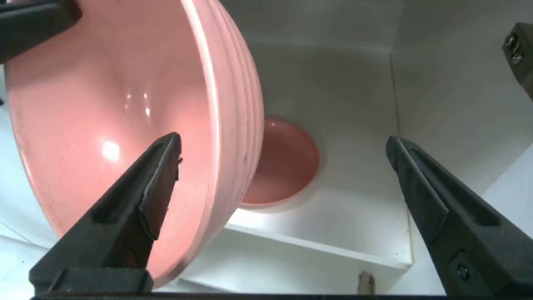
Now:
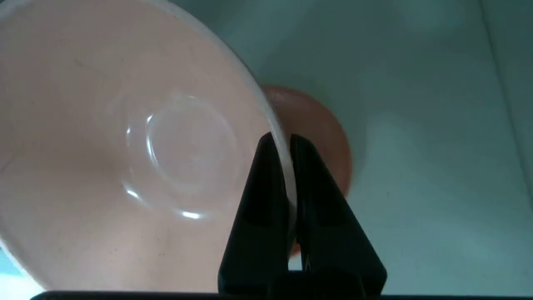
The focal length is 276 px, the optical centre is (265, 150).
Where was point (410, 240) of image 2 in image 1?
[347, 206]
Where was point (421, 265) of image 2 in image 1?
[351, 216]
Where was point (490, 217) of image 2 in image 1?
[386, 198]
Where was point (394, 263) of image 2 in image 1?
[338, 215]
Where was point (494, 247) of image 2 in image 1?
[386, 210]
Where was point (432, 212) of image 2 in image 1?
[359, 194]
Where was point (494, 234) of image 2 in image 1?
[386, 205]
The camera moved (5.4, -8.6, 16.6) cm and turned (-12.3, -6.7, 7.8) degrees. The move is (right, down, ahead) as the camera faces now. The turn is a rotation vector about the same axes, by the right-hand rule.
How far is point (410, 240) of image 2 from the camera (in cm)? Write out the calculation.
Match in image 1: (347, 206)
Lens distortion: small
With the camera's turn undone = (347, 206) rotated by (12.3, 6.7, -7.8) degrees = (385, 133)
Parallax in y = 133 - 240 = -107 px
Pixels from centre = 133 - 150 = -17 px
Depth = (focal length * move down - pixels from centre * move ahead) / parallax = (276 * (-8.6) - (-17) * 16.6) / (-107) = (-2373.6 - (-282.2)) / (-107) = -2091.4 / (-107) = 19.5 cm
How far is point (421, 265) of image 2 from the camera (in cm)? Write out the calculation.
Match in image 1: (351, 216)
Lens distortion: small
With the camera's turn undone = (351, 216) rotated by (12.3, 6.7, -7.8) degrees = (390, 143)
Parallax in y = 143 - 265 = -122 px
Pixels from centre = 143 - 150 = -7 px
Depth = (focal length * move down - pixels from centre * move ahead) / parallax = (276 * (-8.6) - (-7) * 16.6) / (-122) = (-2373.6 - (-116.2)) / (-122) = -2257.4 / (-122) = 18.5 cm
